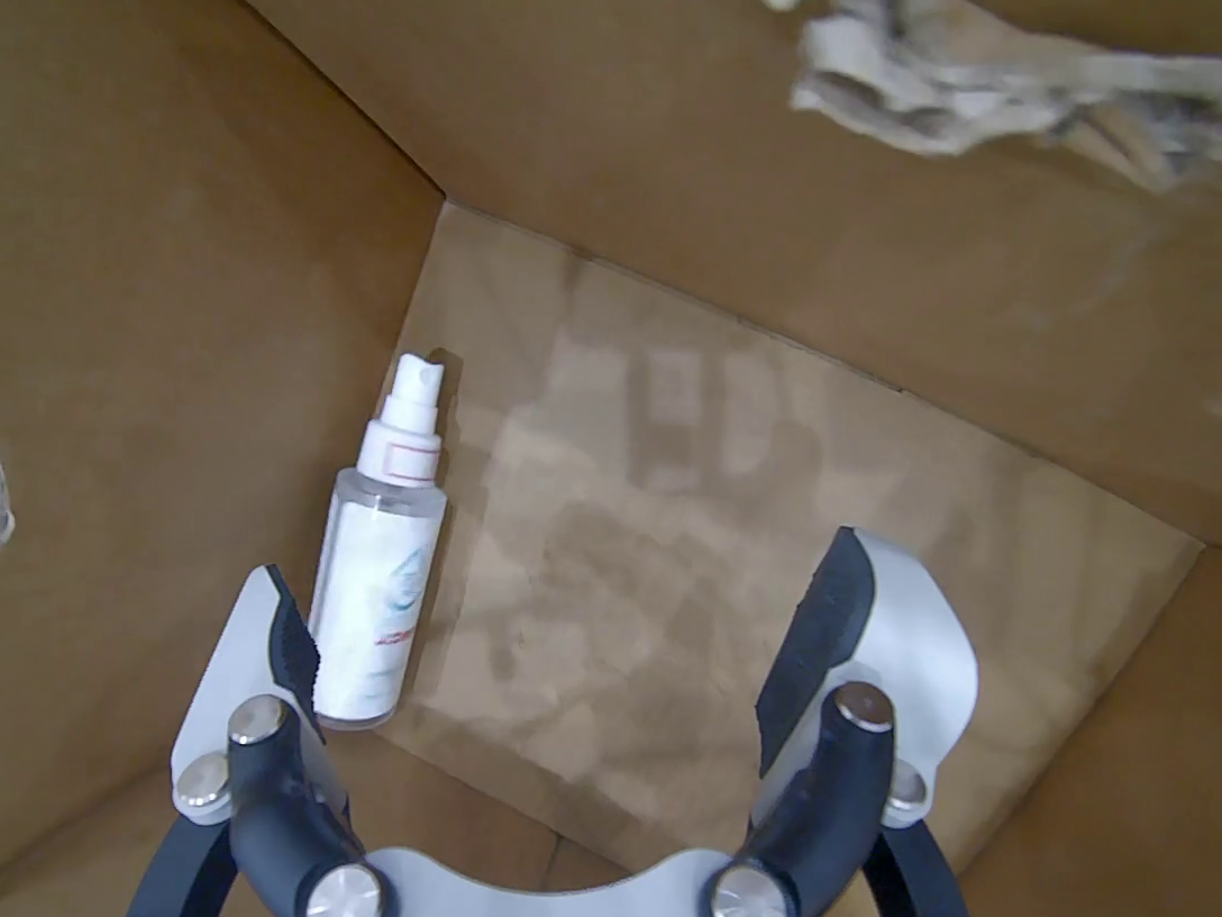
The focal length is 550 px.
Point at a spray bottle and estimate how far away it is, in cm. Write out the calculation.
Position in the image: (382, 581)
Edge pixels: (343, 729), (418, 355)
Size in the image = sqrt((418 - 343)**2 + (729 - 355)**2) = 381 px
True size ~ 14.8 cm
Distance from the camera = focal length * true size / size in the image = 550 * 14.8 / 381 = 21.4 cm
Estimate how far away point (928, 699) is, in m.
0.076
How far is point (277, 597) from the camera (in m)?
0.103
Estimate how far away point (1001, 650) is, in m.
0.182
